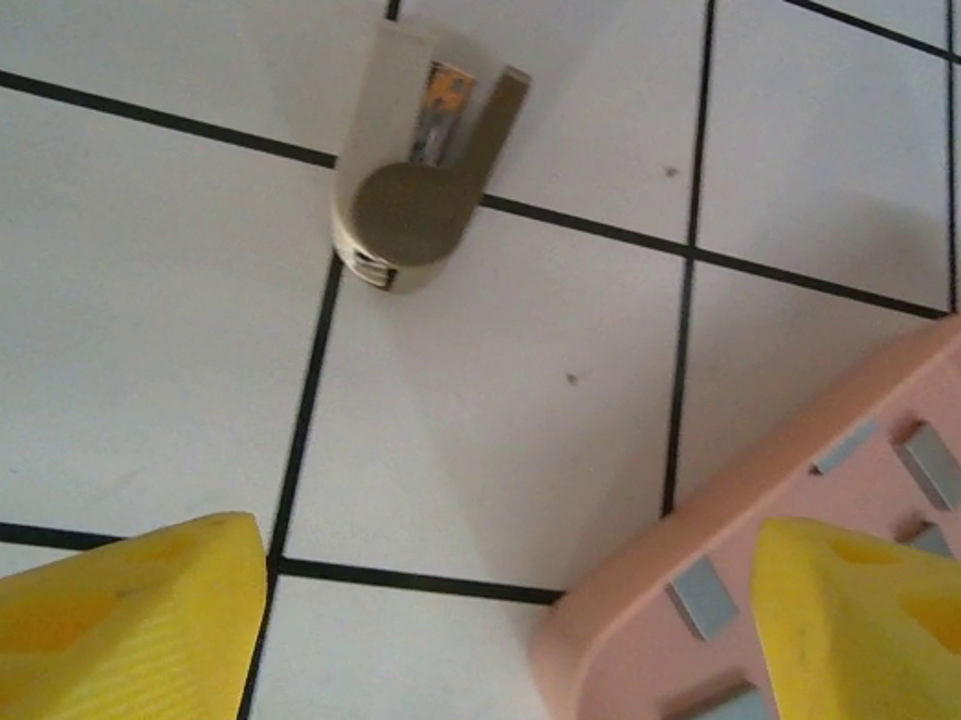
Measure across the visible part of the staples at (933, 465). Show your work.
Physical size ≈ 2.6 cm
Endpoints: (911, 434), (960, 503)
Size in pixels = √((960 - 911)² + (503 - 434)²) = 85 px
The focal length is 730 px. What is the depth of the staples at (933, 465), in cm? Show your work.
Distance from the camera = focal length × physical size / size in pixels = 730 × 2.6 / 85 = 22.3 cm
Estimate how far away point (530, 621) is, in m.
0.181
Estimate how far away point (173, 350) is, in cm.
17.1
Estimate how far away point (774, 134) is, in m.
0.235
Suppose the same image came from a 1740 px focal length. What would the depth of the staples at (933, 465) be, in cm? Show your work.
Distance from the camera = focal length × physical size / size in pixels = 1740 × 2.6 / 85 = 53.2 cm
